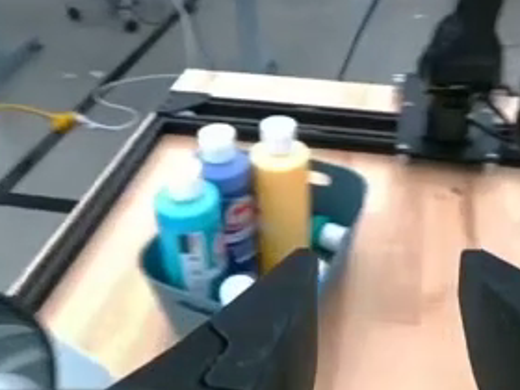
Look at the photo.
In relation to the paint bottle @ <190, 236>, is the yellow bottle @ <281, 155> right or left in the image?
1: left
2: right
2
Does the paint bottle @ <190, 236> have a width above 0.019 meters?
1: No
2: Yes
2
Compared to the yellow bottle @ <281, 155>, which way vertically is the paint bottle @ <190, 236> in the image, down or up?
1: down
2: up
1
